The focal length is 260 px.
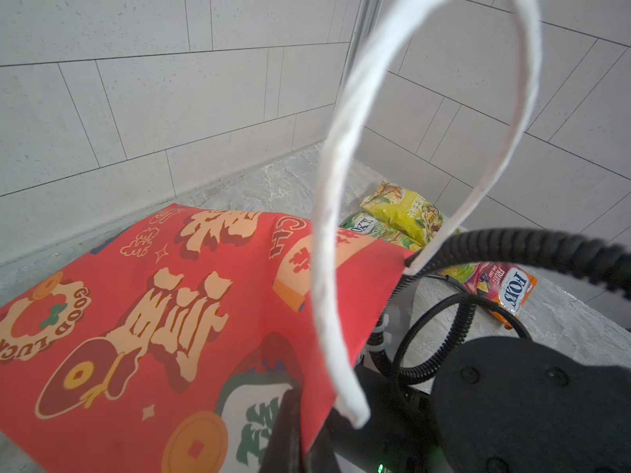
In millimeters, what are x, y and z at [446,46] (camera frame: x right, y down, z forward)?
(261, -358, 562)

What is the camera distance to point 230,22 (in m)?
0.398

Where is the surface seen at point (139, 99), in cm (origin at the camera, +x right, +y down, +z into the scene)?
(-24.9, -18.1, 36.1)

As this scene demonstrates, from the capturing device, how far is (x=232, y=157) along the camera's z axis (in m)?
0.538

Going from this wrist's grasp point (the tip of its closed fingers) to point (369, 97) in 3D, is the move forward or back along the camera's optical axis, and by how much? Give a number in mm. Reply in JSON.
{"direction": "back", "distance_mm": 45}

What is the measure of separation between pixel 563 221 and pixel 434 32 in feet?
1.435

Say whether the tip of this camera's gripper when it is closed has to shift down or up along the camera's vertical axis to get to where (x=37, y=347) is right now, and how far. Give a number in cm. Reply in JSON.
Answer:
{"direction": "down", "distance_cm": 2.2}

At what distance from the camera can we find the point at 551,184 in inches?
21.41

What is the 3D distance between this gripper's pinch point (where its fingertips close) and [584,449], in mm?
90

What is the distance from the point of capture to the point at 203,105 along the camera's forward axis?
43.6cm

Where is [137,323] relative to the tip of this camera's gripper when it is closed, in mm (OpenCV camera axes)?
(-117, 2, 79)

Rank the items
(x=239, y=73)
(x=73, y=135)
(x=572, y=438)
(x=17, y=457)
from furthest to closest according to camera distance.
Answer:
1. (x=239, y=73)
2. (x=73, y=135)
3. (x=17, y=457)
4. (x=572, y=438)

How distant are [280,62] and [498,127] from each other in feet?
1.472

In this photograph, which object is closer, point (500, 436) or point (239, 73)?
point (500, 436)

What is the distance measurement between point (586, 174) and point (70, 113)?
81.3cm

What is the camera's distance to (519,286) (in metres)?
0.471

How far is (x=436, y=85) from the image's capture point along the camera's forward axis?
600 millimetres

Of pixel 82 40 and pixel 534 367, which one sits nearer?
pixel 534 367

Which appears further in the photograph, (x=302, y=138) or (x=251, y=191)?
(x=302, y=138)

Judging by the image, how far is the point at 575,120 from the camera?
49.0 cm

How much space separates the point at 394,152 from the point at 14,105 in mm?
708

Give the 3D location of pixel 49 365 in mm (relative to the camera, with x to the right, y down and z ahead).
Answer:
(-182, 83, 166)

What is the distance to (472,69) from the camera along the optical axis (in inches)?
21.65

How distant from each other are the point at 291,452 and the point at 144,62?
0.445 m

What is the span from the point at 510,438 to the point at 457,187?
2.140ft

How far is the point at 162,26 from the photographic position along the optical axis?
0.336 meters

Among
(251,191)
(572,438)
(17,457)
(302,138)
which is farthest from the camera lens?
(302,138)
